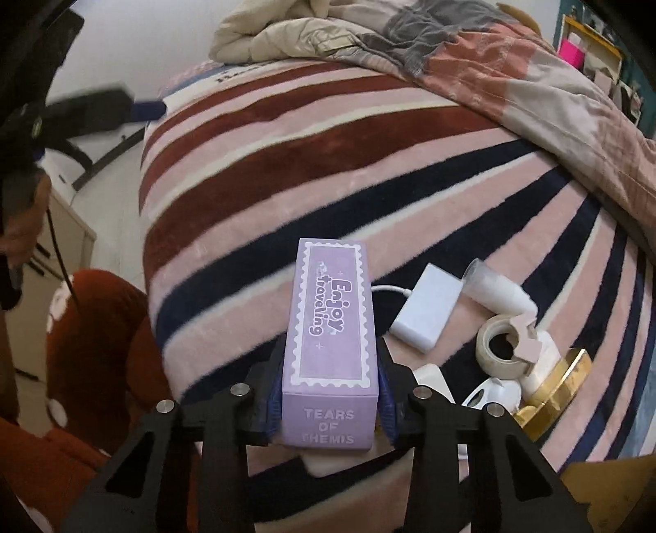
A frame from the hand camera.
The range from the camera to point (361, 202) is 7.4 in.
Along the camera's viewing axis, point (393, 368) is 3.6 in out.
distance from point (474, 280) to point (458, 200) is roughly 3.3 in
